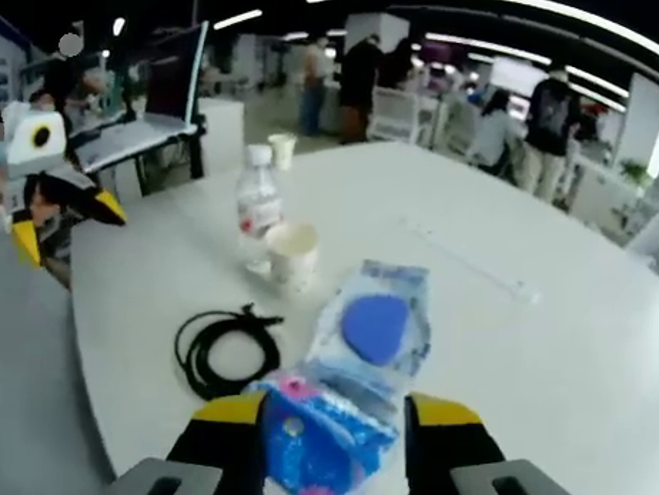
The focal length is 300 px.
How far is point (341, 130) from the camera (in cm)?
360.7
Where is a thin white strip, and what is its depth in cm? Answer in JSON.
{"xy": [251, 14], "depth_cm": 377.2}
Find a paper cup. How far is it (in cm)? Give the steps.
Pixel: (293, 243)
Edges: (291, 223), (291, 293)
Size in pixels = 293 - 223 = 70 px
Actual size ~ 8.9 cm
Distance = focal length * actual size / size in pixels = 300 * 8.9 / 70 = 38.1 cm
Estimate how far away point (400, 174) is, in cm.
82.0
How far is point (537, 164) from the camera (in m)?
2.151
